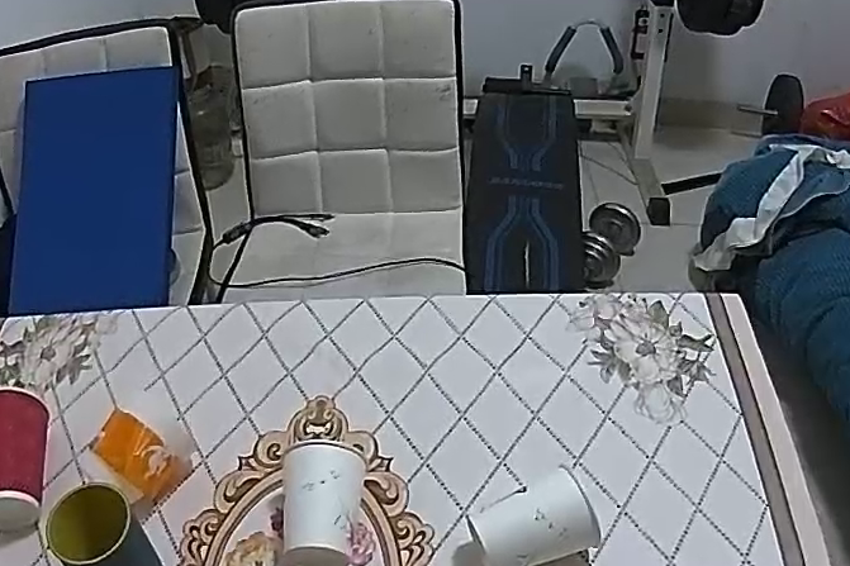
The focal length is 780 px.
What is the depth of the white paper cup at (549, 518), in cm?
58.3
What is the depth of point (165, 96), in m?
1.175
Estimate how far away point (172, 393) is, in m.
0.733
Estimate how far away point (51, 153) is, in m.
1.166
